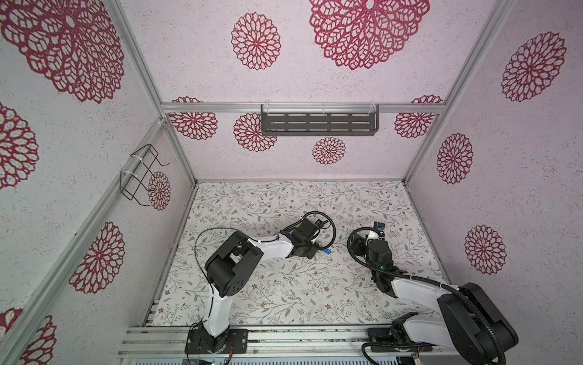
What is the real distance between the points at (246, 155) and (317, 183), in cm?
40.4
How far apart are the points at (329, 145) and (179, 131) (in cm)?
71.4
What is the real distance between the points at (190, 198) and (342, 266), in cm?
86.1
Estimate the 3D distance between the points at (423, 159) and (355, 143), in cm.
36.2
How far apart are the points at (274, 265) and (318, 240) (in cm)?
22.1
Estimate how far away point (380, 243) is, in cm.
70.3
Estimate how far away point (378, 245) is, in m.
0.696
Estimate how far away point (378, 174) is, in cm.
127.0
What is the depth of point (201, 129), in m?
1.041
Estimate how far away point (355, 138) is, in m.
1.093
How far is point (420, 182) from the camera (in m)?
1.193
